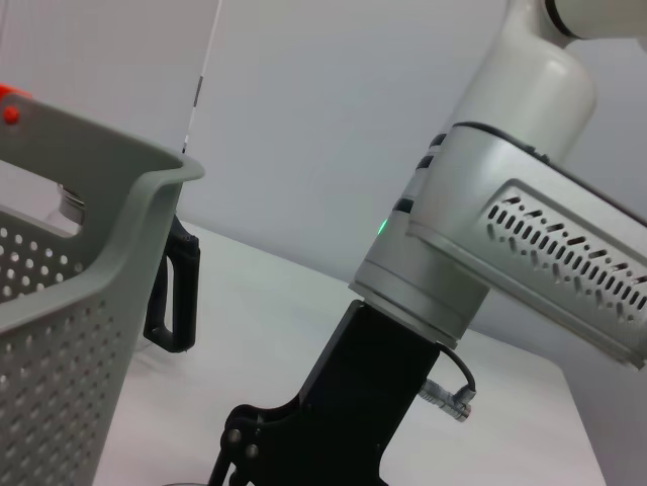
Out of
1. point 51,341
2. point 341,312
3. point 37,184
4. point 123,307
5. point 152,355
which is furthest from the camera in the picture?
point 341,312

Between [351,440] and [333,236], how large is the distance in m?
0.56

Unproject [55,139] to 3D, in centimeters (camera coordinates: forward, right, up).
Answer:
(31.6, -13.3, 5.5)

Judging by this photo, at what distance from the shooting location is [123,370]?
284 mm

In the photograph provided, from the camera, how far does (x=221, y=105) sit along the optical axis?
84.7 cm

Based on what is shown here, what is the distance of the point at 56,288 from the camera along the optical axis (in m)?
0.20

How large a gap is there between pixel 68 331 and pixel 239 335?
366 mm

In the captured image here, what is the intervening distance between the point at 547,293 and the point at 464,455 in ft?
0.90

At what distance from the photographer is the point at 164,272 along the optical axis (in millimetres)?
470

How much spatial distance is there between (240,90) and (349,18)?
172 millimetres

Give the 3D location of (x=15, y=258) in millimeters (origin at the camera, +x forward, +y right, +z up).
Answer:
(337, -163, -6)

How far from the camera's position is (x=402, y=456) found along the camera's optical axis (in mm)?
472

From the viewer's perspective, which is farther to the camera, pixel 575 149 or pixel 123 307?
pixel 575 149

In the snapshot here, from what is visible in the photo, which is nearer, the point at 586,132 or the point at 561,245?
the point at 561,245

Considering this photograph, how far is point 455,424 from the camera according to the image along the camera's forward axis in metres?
0.55

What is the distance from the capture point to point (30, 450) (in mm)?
224

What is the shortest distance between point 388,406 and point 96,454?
5.54 inches

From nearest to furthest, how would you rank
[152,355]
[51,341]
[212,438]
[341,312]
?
[51,341]
[212,438]
[152,355]
[341,312]

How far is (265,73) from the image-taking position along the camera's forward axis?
2.714ft

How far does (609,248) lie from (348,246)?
23.70 inches

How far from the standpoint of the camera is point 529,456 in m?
0.54

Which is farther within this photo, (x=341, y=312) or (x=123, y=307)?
(x=341, y=312)

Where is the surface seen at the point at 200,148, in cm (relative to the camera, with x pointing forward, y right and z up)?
(86.7, -16.3, 13.9)
